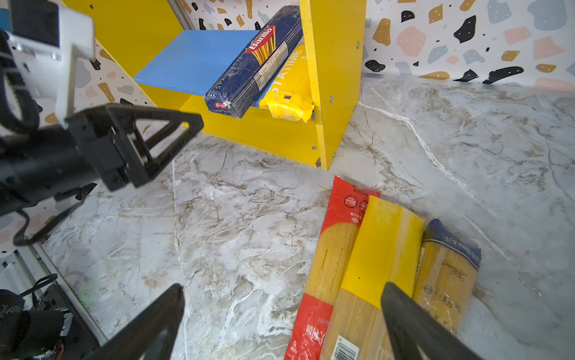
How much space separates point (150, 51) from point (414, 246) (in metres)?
0.693

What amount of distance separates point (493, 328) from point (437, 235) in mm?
112

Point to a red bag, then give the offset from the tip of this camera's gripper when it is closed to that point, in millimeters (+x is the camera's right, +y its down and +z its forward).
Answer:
[336, 237], offset (82, 35, 212)

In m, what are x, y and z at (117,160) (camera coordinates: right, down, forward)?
(-0.145, -0.014, 0.176)

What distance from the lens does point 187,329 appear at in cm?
32.6

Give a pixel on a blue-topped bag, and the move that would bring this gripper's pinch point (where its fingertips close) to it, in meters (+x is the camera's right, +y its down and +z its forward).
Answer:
(445,268), offset (0.204, 0.055, 0.158)

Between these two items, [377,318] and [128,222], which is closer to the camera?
[377,318]

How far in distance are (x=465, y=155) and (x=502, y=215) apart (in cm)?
10.3

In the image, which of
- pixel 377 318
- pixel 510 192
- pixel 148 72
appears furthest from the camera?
pixel 148 72

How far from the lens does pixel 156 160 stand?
193 millimetres

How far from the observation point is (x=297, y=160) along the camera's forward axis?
1.404ft

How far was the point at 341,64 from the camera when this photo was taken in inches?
12.01

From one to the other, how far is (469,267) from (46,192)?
0.454m

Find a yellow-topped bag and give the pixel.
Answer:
[379,243]

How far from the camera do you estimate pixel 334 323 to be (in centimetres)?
24.6

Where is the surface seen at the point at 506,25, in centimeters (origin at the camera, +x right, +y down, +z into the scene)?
(39.7, -25.4, 35.9)

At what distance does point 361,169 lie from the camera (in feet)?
1.273

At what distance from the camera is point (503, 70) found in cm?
40.6

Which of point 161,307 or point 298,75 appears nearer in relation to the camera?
point 161,307

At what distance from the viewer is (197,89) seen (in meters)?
0.400
